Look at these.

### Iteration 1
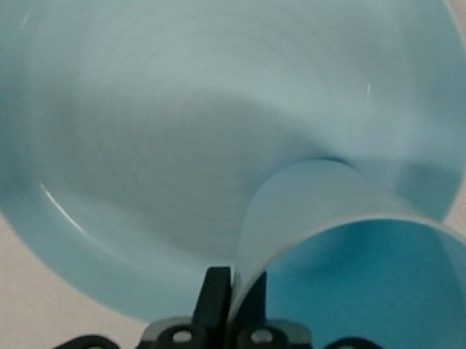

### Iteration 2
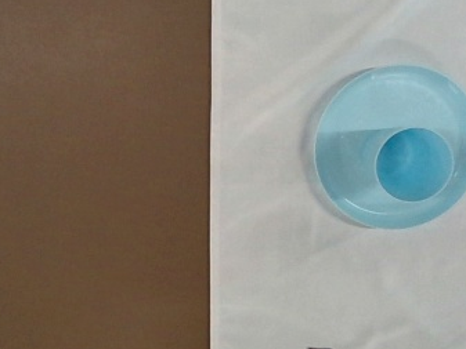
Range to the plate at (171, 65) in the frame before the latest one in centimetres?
Approximately 19.3 centimeters.
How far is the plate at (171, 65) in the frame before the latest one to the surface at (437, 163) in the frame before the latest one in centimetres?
Approximately 11.1 centimeters.
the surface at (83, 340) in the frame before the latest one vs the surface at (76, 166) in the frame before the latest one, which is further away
The surface at (76, 166) in the frame before the latest one.
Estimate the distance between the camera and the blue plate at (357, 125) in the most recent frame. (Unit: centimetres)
Approximately 62.0 centimeters.
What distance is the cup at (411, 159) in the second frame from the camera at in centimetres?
Approximately 62.6 centimeters.
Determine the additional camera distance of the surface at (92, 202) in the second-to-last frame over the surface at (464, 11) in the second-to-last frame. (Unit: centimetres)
Approximately 4.7 centimeters.
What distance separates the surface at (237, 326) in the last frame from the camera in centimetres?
Approximately 65.8 centimeters.
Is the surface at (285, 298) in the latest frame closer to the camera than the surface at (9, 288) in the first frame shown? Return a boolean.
False
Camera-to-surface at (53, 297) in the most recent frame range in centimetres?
Approximately 64.2 centimeters.
